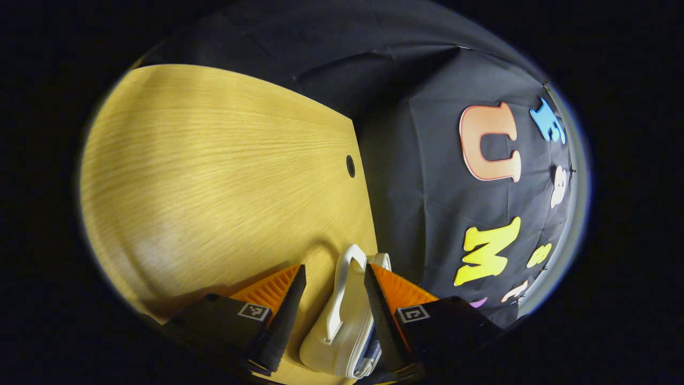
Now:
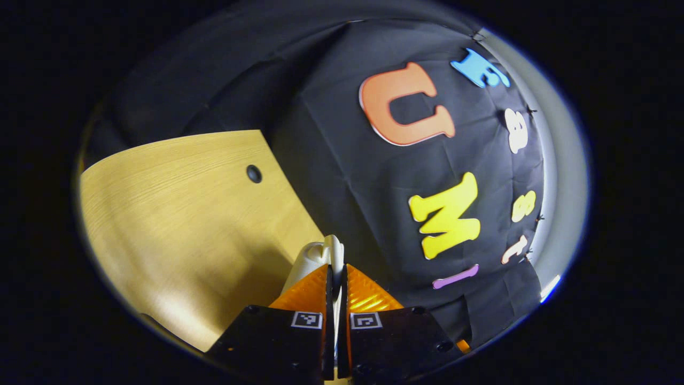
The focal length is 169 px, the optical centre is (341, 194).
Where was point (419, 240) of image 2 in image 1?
[458, 267]
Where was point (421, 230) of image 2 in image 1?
[464, 258]
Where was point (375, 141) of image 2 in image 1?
[460, 169]
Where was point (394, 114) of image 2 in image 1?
[482, 148]
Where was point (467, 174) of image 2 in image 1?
[516, 218]
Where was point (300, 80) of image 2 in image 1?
[411, 86]
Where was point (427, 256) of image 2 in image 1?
[455, 283]
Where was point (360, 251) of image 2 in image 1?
[403, 267]
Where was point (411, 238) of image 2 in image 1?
[452, 264]
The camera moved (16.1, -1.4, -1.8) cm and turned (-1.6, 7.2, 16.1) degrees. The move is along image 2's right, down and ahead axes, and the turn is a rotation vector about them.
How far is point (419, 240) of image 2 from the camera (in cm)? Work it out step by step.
Match in image 1: (458, 267)
Lens distortion: too large to triangulate
Estimated depth ≈ 56.0 cm
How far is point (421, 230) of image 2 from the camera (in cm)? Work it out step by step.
Match in image 1: (464, 258)
Lens distortion: too large to triangulate
Estimated depth ≈ 54.0 cm
